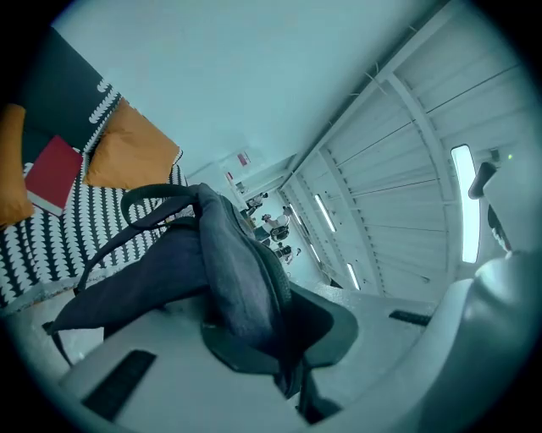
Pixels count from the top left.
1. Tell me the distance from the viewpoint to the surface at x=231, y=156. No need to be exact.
1.43 m
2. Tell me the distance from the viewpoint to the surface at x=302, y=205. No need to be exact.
4.90 m
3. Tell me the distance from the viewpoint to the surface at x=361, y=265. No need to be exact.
3.41 m
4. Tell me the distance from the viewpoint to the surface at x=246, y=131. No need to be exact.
1.14 m
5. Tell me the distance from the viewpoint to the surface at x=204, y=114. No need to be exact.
0.69 m
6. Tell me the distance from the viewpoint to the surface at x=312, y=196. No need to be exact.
4.35 m
